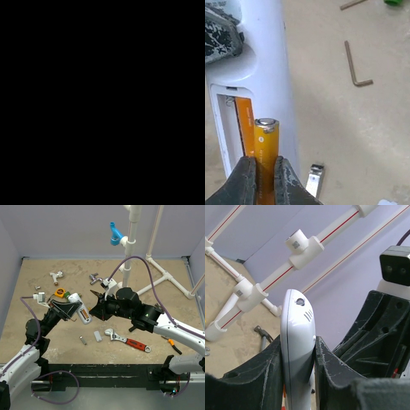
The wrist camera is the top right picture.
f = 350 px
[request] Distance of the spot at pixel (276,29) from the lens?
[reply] 0.151 m
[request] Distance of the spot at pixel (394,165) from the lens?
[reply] 0.375 m
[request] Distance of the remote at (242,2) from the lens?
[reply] 0.140 m
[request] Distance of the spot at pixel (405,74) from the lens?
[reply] 0.400 m
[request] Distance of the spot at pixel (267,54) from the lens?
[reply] 0.151 m
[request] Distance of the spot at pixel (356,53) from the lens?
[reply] 0.428 m
